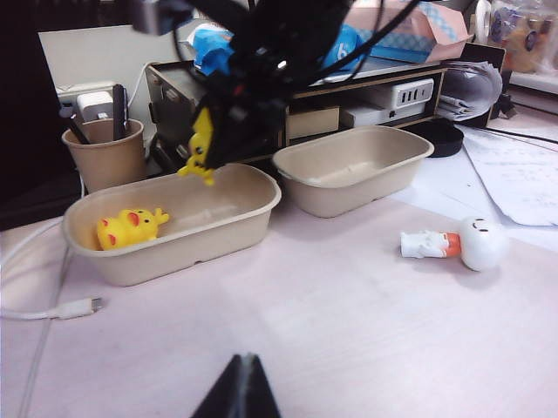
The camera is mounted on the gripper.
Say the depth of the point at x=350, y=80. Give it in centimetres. 46.6
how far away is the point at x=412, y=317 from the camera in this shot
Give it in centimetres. 29.5
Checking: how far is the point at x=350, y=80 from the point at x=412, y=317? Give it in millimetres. 289
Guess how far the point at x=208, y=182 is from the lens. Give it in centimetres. 35.9
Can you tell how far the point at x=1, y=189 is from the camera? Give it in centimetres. 35.0
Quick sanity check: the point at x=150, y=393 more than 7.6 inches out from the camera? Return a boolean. true
